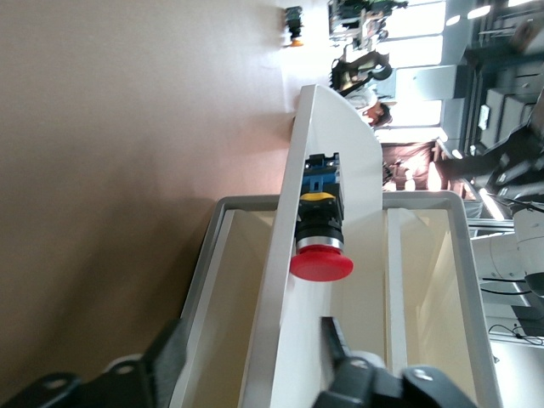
1. What's the 3D distance the button at (320, 231) to the drawer wall at (285, 280)?
0.045 m.
2. Which object lies further away from the lens, the drawer wall at (285, 280) or the spot at (87, 319)?
The spot at (87, 319).
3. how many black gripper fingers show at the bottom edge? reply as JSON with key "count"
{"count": 2}
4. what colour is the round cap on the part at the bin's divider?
The round cap is red.
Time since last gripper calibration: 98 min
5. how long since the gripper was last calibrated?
It was last calibrated 98 min ago.
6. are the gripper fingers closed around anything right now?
No, the fingers are apart and not gripping anything.
7. Find the depth of the spot at (429, 217).
0.376 m.
8. how far away is the button at (320, 231) from the camera in this shot
0.209 m.
